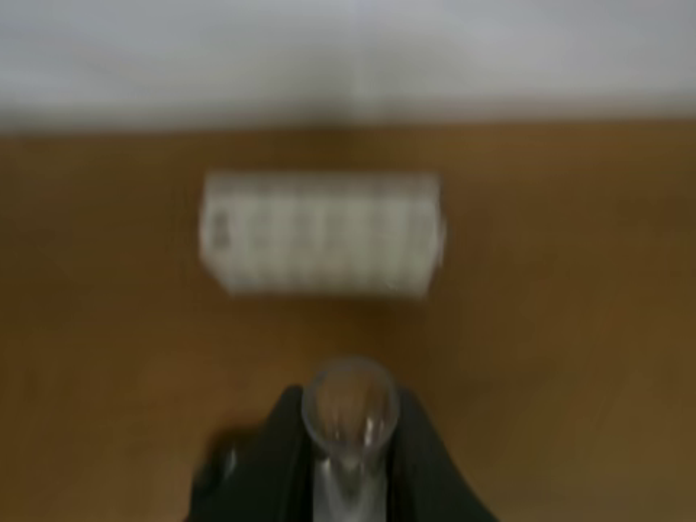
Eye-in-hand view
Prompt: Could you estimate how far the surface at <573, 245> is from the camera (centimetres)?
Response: That's 42.7 cm.

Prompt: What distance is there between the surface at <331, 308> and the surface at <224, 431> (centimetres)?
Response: Roughly 13.3 cm.

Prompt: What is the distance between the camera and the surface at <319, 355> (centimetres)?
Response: Maybe 40.1 cm.

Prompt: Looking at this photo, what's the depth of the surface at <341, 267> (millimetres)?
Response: It's roughly 405 mm from the lens.

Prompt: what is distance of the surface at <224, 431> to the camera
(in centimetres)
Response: That's 38.1 cm.

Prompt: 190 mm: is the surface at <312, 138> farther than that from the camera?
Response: yes

